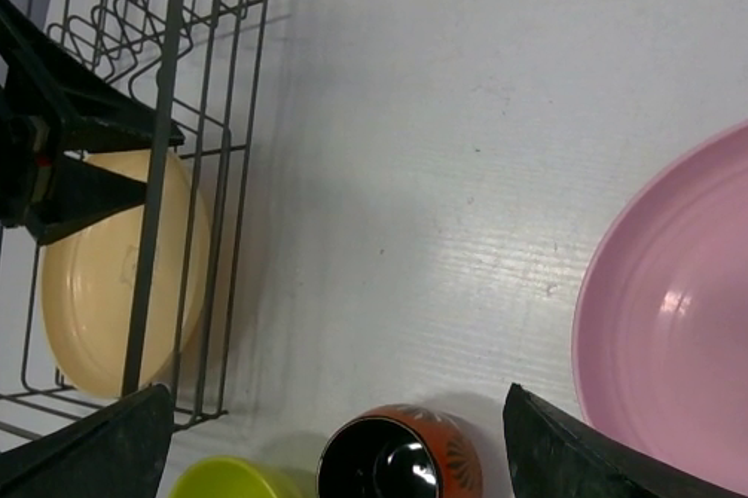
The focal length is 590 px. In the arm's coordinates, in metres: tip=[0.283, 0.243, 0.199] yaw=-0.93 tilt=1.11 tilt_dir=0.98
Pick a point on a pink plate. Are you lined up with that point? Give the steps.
Pink plate: at (695, 347)
Spot straight below the gripper: (554, 404)
Gap right in the picture ≈ 0.067 m
Gap up in the picture ≈ 0.026 m
Picture right, in the arm's axes = (cos(yaw), sin(yaw)) = (cos(-0.93), sin(-0.93)) = (0.598, -0.802)
Picture up, in the arm's axes = (-sin(yaw), cos(yaw)) = (0.802, 0.598)
Move = gap right × picture right + gap up × picture up = 0.067 × (0.598, -0.802) + 0.026 × (0.802, 0.598) = (0.061, -0.038) m
New position = tip + move = (0.283, 0.243) + (0.061, -0.038) = (0.344, 0.205) m
Distance to move = √(0.061² + (-0.038)²) = 0.072 m
Lined up (within 0.02 m)? 0.072 ≥ 0.02, so no
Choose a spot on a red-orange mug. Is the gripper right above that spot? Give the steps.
Red-orange mug: at (397, 470)
Spot straight below the gripper: (554, 404)
Gap right in the picture ≈ -0.086 m
Gap up in the picture ≈ -0.036 m
Picture right, in the arm's axes = (cos(yaw), sin(yaw)) = (cos(-0.93), sin(-0.93)) = (0.598, -0.802)
Picture up, in the arm's axes = (-sin(yaw), cos(yaw)) = (0.802, 0.598)
Move = gap right × picture right + gap up × picture up = -0.086 × (0.598, -0.802) + (-0.036) × (0.802, 0.598) = (-0.080, 0.047) m
New position = tip + move = (0.283, 0.243) + (-0.080, 0.047) = (0.203, 0.290) m
Distance to move = √((-0.080)² + 0.047²) = 0.093 m
Lined up (within 0.02 m)? 0.093 ≥ 0.02, so no
